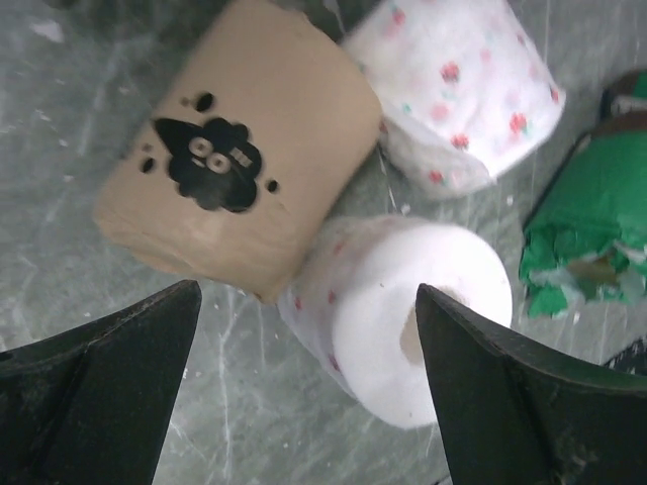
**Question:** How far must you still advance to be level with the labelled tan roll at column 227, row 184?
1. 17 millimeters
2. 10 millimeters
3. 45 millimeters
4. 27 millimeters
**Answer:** 3

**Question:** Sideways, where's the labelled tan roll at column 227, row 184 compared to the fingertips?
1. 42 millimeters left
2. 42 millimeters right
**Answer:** 1

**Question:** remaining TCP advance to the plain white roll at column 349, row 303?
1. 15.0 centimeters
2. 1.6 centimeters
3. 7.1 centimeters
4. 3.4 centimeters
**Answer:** 2

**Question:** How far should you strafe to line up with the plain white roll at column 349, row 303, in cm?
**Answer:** 1.1 centimeters right

